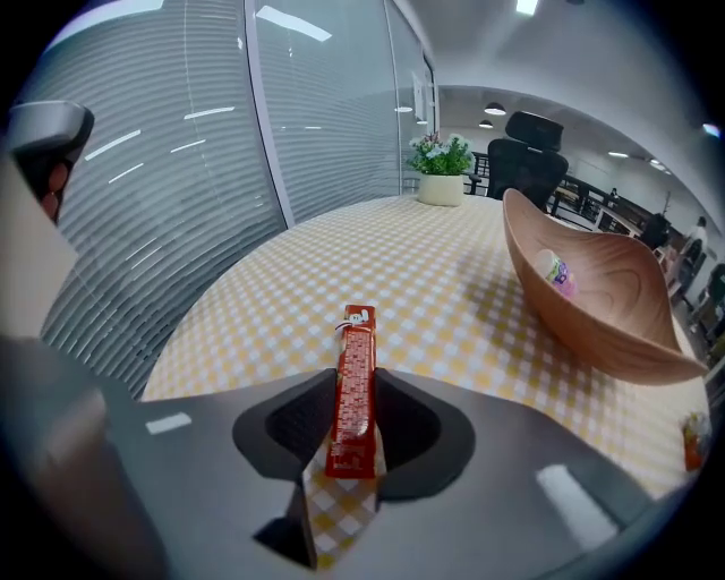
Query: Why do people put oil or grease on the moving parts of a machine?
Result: It reduces friction and wear so the parts move smoothly and last longer.
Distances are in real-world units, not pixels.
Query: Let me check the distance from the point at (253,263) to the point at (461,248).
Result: 13.8 inches
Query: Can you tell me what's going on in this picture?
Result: A gripper holds a slim red package over a table with a checked cloth, a wavy wooden bowl and a potted plant, in an office-like room.
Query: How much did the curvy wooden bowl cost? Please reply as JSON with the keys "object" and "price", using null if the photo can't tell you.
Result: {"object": "wooden bowl", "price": null}
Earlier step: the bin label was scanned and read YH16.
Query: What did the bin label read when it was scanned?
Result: It read YH16.
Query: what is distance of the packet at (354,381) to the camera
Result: 4.1 inches
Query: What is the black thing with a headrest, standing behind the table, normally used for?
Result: It is an office chair, normally used for sitting on while working.
